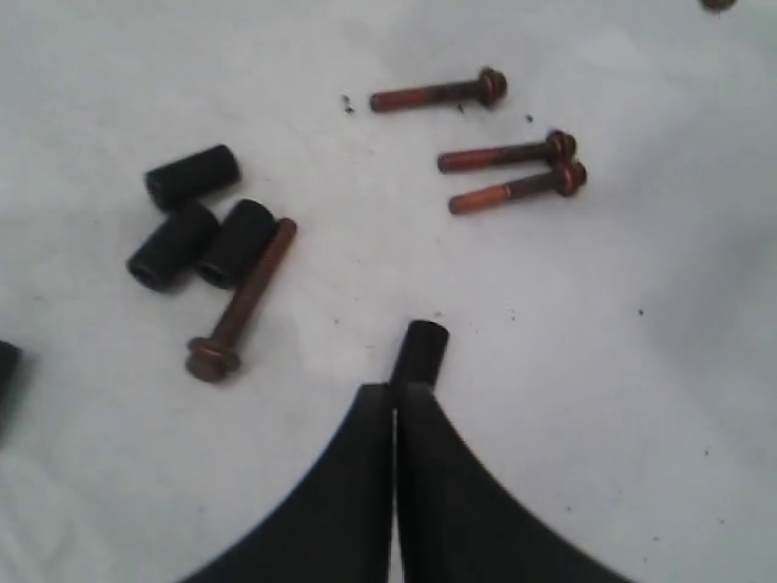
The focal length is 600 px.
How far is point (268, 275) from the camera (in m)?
0.242
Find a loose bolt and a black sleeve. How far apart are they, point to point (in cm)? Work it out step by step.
Loose bolt: at (242, 298), depth ~ 23.2 cm
Black sleeve: at (421, 352), depth ~ 24.0 cm
Offset across the image ~ 7.3 cm
Depth offset = 24.0 - 23.2 = 0.8 cm
Straight-line distance = sqrt(offset across the image**2 + depth offset**2) = sqrt(7.3**2 + 0.8**2) = 7.3 cm
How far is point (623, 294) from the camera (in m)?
0.302
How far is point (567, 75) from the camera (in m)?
0.367
